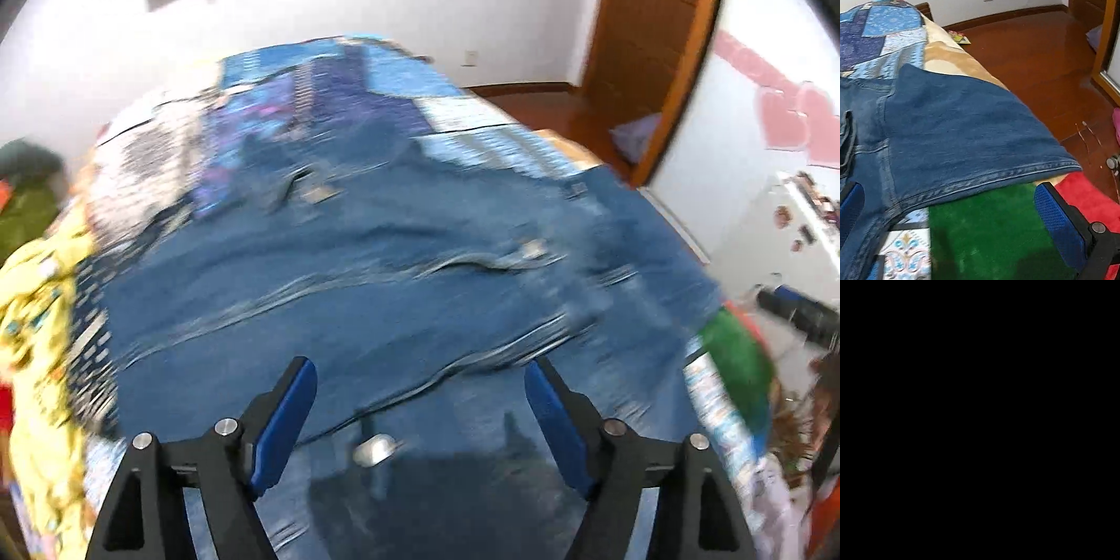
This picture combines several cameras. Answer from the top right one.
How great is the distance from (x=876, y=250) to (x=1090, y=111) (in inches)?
40.30

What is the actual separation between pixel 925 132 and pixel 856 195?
144mm

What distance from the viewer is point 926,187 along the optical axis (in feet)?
0.609

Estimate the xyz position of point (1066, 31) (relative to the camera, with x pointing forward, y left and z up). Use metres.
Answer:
(1.372, -0.743, 0.852)

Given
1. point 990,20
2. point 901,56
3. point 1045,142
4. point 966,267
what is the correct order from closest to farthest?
point 966,267 → point 1045,142 → point 901,56 → point 990,20

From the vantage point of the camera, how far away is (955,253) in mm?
154

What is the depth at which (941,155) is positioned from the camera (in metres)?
0.207

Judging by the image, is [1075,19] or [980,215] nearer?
[980,215]

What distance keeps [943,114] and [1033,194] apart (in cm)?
13.7

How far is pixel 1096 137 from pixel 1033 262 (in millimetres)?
840

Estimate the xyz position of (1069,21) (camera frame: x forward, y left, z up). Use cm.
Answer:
(149.4, -87.3, 105.5)

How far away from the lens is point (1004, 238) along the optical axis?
0.159m

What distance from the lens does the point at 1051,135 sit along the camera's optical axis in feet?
0.834

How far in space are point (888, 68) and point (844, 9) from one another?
1.244m

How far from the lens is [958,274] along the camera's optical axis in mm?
142

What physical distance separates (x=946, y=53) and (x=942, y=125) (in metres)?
0.181

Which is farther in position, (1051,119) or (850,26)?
(1051,119)

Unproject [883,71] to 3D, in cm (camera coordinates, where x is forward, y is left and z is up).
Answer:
(32.5, 17.4, 12.6)

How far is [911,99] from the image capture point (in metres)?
0.241

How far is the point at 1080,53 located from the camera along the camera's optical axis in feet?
3.887

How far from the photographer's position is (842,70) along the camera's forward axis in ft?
1.260

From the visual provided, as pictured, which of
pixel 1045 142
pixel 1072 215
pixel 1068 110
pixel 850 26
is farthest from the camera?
pixel 1068 110

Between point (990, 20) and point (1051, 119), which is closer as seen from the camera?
point (1051, 119)
